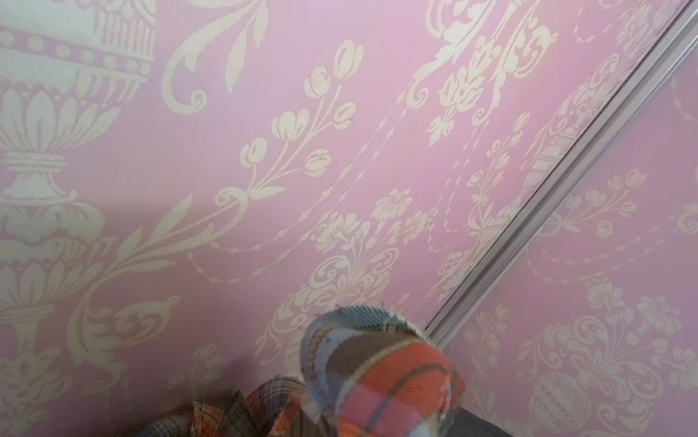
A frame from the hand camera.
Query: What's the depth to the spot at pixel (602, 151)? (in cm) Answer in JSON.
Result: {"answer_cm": 54.9}
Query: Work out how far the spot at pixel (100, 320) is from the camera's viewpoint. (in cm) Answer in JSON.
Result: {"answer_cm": 28.3}
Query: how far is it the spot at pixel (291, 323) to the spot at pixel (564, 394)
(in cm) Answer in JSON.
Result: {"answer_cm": 45.3}
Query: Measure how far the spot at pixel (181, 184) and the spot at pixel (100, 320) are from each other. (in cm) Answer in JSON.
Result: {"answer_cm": 11.4}
